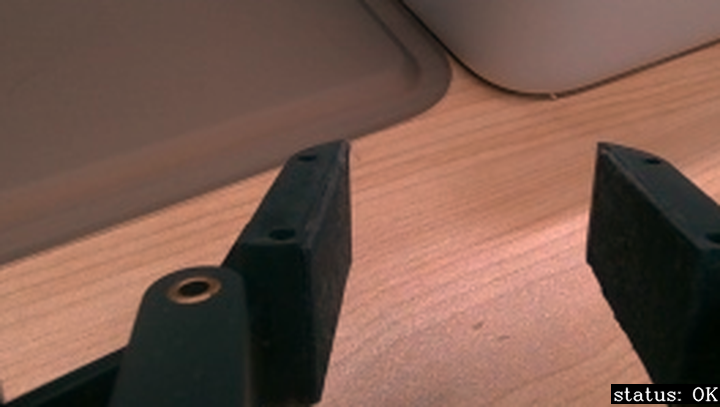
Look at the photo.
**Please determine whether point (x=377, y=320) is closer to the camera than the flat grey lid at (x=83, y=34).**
yes

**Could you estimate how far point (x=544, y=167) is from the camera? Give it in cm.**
17.1 centimetres

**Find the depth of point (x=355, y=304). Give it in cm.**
14.4 centimetres

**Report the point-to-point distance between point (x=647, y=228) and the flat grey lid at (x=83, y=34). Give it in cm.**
19.6 centimetres

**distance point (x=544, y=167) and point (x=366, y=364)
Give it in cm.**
7.9 centimetres

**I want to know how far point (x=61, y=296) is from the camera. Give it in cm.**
14.6 centimetres

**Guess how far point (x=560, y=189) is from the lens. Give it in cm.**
16.6 centimetres

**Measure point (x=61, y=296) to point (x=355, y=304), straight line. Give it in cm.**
6.8 centimetres

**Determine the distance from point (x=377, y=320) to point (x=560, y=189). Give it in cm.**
6.6 centimetres

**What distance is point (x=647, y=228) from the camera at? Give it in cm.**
8.0 centimetres

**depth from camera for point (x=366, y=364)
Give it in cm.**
13.4 centimetres

